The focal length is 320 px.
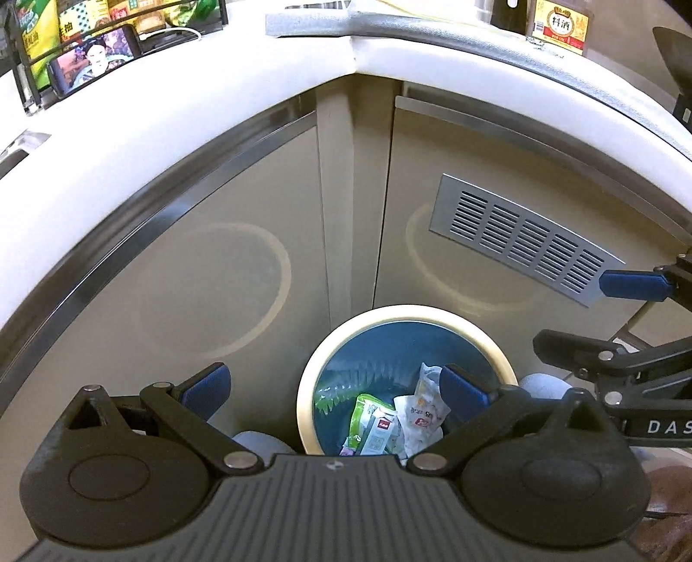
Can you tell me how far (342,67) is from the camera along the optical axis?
244mm

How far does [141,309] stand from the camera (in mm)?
188

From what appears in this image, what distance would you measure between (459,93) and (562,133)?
10.1cm

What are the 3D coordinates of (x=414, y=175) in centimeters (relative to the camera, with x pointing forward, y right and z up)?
(34.0, 8.7, 12.9)

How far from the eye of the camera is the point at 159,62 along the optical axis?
262 mm

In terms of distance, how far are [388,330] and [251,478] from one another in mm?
432

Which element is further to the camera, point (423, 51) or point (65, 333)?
point (423, 51)

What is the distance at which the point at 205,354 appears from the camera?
0.272 m

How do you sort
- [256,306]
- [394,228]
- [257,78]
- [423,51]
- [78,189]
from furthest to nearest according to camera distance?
[394,228], [256,306], [423,51], [257,78], [78,189]

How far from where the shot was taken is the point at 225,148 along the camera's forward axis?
0.196 m

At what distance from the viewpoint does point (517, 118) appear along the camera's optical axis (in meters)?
0.224

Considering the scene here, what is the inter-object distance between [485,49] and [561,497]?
29.0cm

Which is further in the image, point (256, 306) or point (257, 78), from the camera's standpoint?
point (256, 306)

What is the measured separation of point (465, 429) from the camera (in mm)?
71

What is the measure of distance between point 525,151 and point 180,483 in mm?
328

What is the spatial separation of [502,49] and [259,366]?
419 mm

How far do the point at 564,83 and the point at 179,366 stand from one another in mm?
405

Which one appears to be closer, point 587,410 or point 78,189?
point 587,410

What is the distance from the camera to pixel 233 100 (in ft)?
0.557

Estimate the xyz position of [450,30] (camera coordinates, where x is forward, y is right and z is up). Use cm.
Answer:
(19.0, 9.5, 21.6)

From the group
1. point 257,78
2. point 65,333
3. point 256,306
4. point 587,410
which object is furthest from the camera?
point 256,306

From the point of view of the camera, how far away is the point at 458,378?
119mm

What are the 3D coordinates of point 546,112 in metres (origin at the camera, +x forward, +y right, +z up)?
(0.190, 0.169, 0.144)
